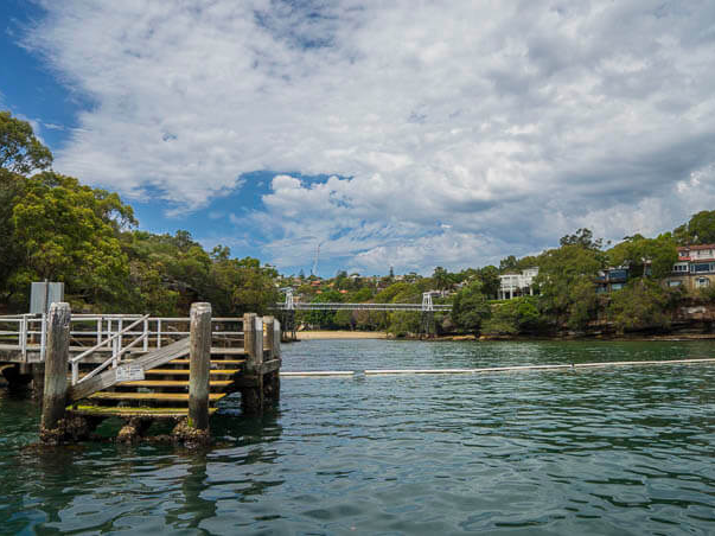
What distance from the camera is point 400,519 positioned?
6824 mm

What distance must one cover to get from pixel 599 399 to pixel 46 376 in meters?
15.8

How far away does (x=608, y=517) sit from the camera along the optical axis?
265 inches

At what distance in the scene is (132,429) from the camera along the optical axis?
11.3 meters

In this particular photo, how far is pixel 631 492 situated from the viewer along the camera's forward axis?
7.63m

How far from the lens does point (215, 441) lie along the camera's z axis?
11.6 m

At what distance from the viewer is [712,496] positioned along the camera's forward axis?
7.40 m

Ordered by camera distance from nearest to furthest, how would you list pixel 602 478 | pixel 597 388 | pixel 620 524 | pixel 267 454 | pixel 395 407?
pixel 620 524, pixel 602 478, pixel 267 454, pixel 395 407, pixel 597 388

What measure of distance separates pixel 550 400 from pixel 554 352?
103ft

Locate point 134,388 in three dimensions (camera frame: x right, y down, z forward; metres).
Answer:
(-5.82, 3.15, 13.64)

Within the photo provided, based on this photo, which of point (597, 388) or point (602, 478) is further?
point (597, 388)

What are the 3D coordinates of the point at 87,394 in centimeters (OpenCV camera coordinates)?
(-595, 279, 1152)

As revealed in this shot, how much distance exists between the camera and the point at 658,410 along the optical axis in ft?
46.7

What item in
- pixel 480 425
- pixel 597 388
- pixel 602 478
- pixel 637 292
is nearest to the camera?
pixel 602 478

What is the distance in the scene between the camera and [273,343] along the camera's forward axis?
695 inches

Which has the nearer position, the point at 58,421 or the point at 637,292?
the point at 58,421

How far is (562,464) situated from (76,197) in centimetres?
3726

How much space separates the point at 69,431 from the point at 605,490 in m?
10.5

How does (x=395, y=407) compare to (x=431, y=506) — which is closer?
(x=431, y=506)

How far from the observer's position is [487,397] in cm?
1750

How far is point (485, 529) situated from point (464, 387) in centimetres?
1441

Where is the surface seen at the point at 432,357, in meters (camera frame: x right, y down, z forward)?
(6.59, 7.88, 44.89)

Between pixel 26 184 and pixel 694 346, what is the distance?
195ft
